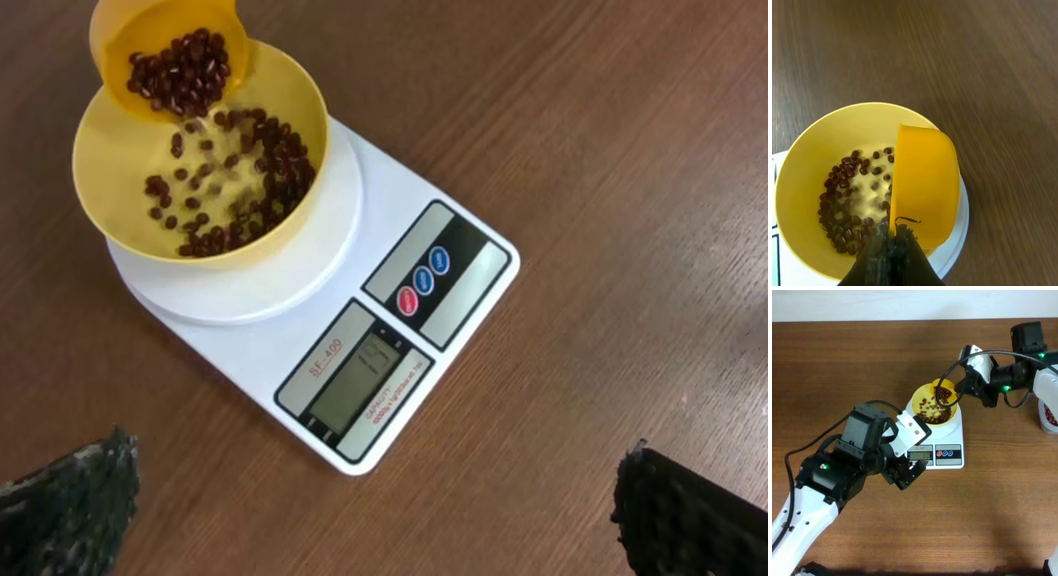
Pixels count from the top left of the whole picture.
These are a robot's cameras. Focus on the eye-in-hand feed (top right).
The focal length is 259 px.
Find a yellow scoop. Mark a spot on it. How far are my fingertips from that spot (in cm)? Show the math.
Where the fingertips would meet: pixel (894, 237), depth ≈ 9.5 cm
Yellow scoop: pixel (926, 187), depth ≈ 11.8 cm
Ahead = object depth - fingertip depth = 11.8 - 9.5 = 2.3 cm
Right of the fingertips ≈ 1.4 cm
Down from the fingertips ≈ -1.5 cm
Distance = √(ahead² + right² + down²) = √(2.3² + 1.4² + (-1.5)²) = 3.1 cm
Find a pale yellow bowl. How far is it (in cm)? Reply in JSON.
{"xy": [802, 183], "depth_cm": 19.1}
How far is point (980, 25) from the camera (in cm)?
35.5
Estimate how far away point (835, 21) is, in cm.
38.3
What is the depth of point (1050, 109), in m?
0.281
